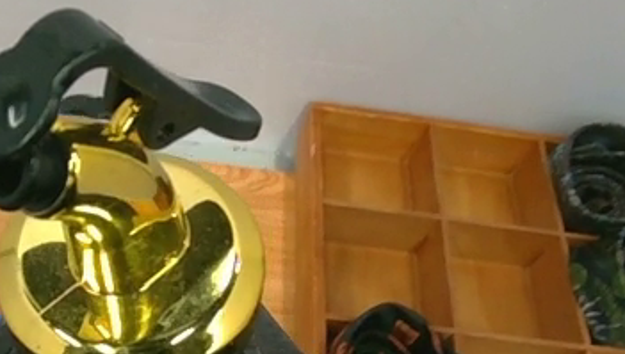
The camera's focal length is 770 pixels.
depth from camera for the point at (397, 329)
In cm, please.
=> 46.4 cm
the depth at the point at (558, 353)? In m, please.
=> 0.505 m
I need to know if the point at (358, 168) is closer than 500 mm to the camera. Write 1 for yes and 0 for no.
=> 0
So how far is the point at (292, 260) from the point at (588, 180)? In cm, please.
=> 22.1 cm
